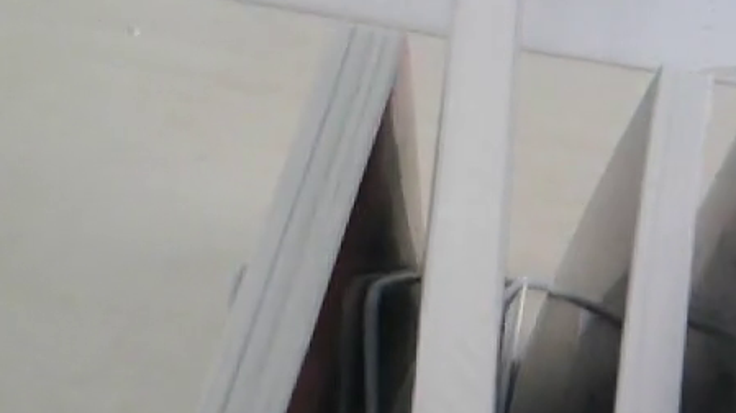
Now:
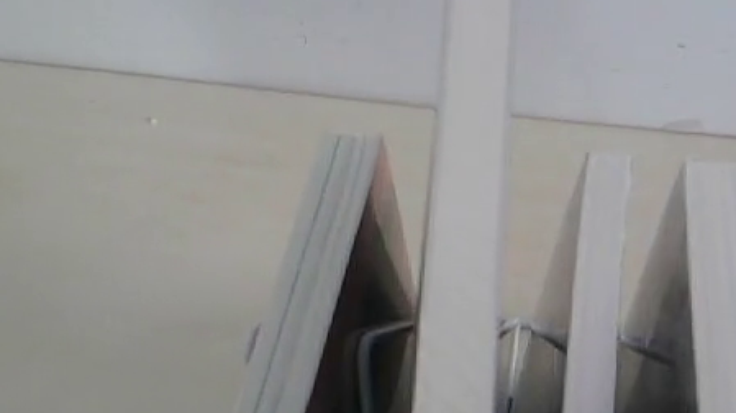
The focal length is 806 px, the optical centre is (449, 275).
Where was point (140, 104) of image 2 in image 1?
[126, 21]
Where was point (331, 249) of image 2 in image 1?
[337, 176]
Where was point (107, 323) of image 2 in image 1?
[83, 258]
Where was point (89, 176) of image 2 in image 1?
[68, 97]
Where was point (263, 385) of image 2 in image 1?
[249, 335]
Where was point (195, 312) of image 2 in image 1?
[180, 250]
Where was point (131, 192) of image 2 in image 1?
[114, 117]
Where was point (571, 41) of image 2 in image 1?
out of view
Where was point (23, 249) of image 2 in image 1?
out of view
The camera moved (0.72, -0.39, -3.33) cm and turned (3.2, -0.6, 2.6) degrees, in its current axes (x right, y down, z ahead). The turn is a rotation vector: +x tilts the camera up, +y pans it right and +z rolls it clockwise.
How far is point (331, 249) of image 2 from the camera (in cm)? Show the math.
Match in image 1: (337, 176)
Lens distortion: small
Without the rotation = (337, 176) rotated by (-3.2, 0.6, -2.6) degrees = (343, 226)
Parallax in y = 226 − 249 = -23 px
Pixels from centre = 226 − 275 = -49 px
Depth = (focal length × move down − pixels from centre × move ahead) / parallax = (806 × (-0.39) − (-49) × (-3.33)) / (-23) = (-314.34 − 163.17) / (-23) = -477.51 / (-23) = 20.8 cm
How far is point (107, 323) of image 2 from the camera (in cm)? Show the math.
Match in image 1: (83, 258)
Lens distortion: small
Without the rotation = (83, 258) rotated by (-3.2, 0.6, -2.6) degrees = (93, 319)
Parallax in x = 93 − 107 = -14 px
Pixels from centre = 93 − 449 = -356 px
Depth = (focal length × move right − pixels from centre × move ahead) / parallax = (806 × 0.72 − (-356) × (-3.33)) / (-14) = (580.32 − 1185.48) / (-14) = -605.16 / (-14) = 43.2 cm
